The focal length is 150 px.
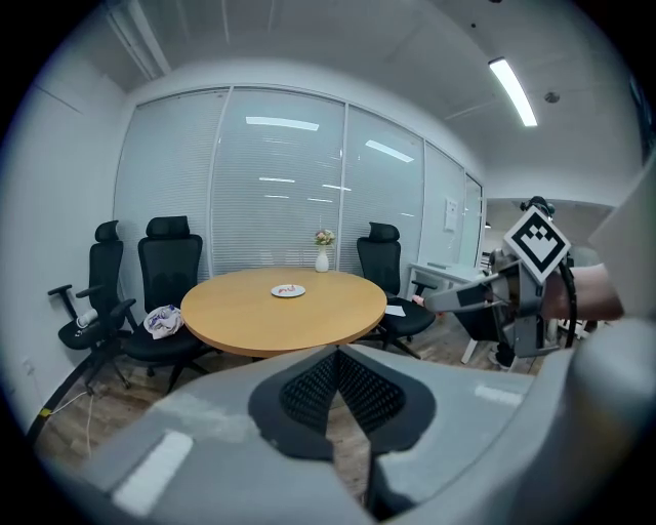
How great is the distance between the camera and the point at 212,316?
41.2cm

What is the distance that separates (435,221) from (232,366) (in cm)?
260.3

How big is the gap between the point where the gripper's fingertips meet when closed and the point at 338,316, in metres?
0.410

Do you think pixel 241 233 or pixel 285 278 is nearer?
pixel 285 278

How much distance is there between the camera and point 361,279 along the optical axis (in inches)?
38.80

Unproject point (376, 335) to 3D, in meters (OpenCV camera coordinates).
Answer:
(0.418, 0.658, 1.323)

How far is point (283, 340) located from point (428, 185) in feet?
7.060

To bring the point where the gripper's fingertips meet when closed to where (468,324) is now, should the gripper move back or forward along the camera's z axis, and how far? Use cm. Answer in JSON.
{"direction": "forward", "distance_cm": 5.9}

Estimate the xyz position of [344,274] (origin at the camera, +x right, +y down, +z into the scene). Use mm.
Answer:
(97, 69, 1100)

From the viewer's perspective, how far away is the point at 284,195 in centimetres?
116.0

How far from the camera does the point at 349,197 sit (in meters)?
1.311

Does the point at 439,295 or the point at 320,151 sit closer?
the point at 439,295

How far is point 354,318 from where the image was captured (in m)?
0.496

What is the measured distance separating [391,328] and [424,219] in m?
1.392

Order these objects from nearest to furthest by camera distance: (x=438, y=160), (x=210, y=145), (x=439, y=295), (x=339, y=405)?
(x=439, y=295) → (x=339, y=405) → (x=210, y=145) → (x=438, y=160)

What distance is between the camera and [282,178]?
1.124m

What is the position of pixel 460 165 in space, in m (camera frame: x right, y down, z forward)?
(2.039, -1.566, 1.759)

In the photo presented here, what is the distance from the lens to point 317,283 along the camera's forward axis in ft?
2.750

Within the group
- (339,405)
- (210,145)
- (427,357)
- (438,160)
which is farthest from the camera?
(438,160)

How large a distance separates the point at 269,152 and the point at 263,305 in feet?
3.951

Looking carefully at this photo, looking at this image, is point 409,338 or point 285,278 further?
point 409,338

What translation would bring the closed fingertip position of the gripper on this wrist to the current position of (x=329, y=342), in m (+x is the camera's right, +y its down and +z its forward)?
(-0.013, 0.144, 0.254)

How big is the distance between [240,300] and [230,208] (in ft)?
2.905

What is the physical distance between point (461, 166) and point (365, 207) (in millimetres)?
2074

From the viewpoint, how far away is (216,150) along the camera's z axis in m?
0.898

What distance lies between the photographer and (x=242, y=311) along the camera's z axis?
0.474m

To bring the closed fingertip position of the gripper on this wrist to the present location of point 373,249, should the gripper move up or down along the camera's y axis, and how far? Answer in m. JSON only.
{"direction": "up", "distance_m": 0.183}
